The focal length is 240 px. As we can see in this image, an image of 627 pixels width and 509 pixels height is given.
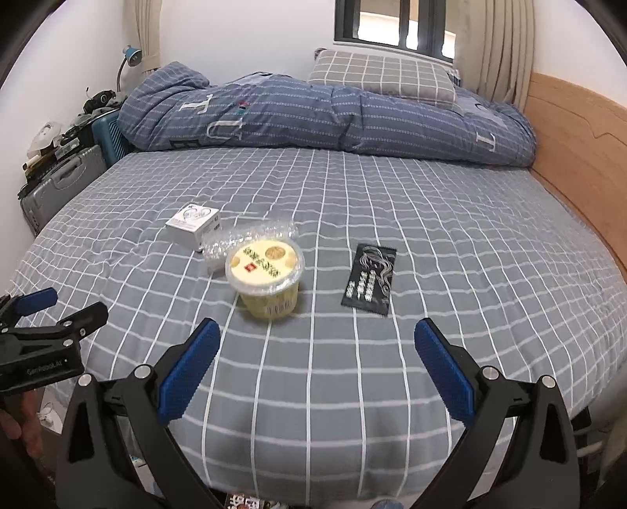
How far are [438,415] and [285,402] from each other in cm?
15.5

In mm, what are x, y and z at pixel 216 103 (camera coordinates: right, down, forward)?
(-368, -543, 684)

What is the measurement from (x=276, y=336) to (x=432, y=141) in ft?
2.600

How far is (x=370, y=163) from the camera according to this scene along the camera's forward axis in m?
0.703

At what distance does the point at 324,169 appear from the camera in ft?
2.102

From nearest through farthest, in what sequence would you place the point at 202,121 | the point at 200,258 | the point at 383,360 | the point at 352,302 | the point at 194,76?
the point at 383,360
the point at 352,302
the point at 200,258
the point at 202,121
the point at 194,76

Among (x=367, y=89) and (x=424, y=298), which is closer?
(x=424, y=298)

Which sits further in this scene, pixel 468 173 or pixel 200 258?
pixel 468 173

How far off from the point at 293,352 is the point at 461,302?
23.9cm

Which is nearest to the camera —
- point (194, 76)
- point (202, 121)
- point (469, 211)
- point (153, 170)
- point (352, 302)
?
point (352, 302)

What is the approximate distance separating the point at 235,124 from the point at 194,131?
0.184m

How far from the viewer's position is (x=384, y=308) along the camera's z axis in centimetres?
28.8

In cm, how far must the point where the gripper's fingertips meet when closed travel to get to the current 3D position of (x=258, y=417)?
13.4

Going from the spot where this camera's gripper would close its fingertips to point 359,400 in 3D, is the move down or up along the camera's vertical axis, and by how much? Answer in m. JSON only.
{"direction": "down", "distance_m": 0.101}

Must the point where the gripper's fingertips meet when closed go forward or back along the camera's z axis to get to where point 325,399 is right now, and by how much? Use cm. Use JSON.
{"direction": "forward", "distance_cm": 6.8}

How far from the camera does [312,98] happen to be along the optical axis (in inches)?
25.93

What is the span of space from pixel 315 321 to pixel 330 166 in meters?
0.510

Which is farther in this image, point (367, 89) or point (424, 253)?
point (367, 89)

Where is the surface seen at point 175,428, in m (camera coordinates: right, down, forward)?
(-0.142, 0.171, 0.160)

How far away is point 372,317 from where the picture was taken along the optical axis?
280 millimetres

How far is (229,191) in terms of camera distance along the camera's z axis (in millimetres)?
517

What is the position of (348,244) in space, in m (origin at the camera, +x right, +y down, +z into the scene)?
(0.046, -0.016, 0.378)

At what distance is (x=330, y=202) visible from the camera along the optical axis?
48.6 cm

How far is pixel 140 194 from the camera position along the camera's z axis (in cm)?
52.1

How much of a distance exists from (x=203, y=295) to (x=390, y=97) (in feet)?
2.731

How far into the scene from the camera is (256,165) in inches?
25.53

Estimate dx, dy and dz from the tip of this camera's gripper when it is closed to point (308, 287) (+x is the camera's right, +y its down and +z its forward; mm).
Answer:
(-15, 6, 182)
